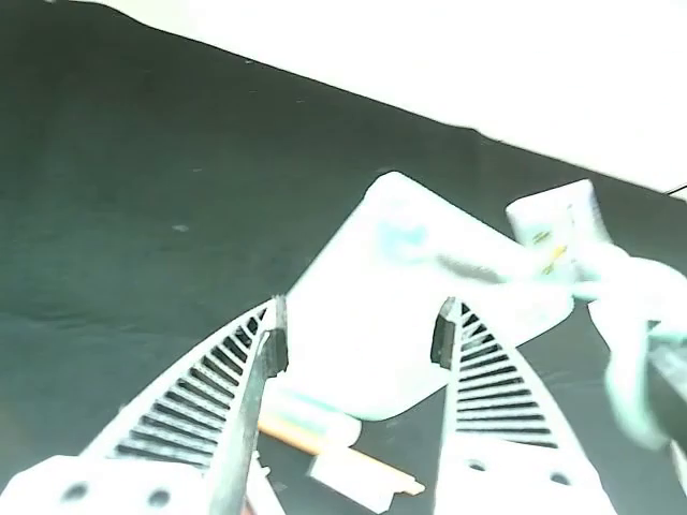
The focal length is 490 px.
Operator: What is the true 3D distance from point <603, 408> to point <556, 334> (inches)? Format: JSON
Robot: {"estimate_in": 2.7}
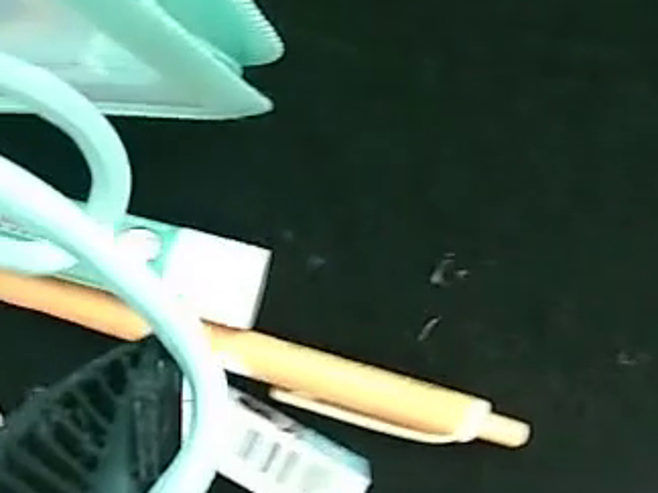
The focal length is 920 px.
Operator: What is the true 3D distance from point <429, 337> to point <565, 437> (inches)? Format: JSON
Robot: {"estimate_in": 1.6}
